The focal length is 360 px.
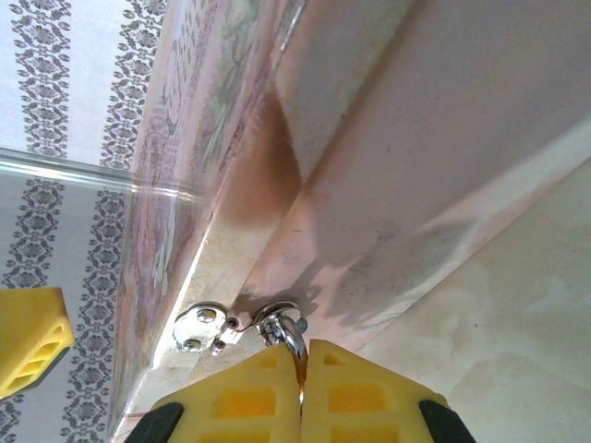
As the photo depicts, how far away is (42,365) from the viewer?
0.189 m

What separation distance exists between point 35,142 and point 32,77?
7.34 inches

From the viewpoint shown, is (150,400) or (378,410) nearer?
(378,410)

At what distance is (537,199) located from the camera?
0.098 metres

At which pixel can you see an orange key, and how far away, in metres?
(300,378), 0.076 metres

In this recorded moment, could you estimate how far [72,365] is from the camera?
0.676 metres

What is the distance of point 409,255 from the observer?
0.100 m

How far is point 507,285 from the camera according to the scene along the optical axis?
10.2 centimetres

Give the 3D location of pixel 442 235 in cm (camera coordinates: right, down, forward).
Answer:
(3.9, 0.3, 9.7)

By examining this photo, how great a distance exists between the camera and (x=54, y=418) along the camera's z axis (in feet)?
2.076

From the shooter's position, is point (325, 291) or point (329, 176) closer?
point (329, 176)

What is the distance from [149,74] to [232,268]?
0.626 metres

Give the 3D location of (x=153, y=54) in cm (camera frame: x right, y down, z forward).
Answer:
(-22.3, -26.8, 56.7)

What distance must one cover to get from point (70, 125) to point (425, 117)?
0.798 meters

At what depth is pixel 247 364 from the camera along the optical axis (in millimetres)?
78

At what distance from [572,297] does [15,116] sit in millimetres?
852

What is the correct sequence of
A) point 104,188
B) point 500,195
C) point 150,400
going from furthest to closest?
1. point 104,188
2. point 150,400
3. point 500,195

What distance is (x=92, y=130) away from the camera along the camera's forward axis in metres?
0.714
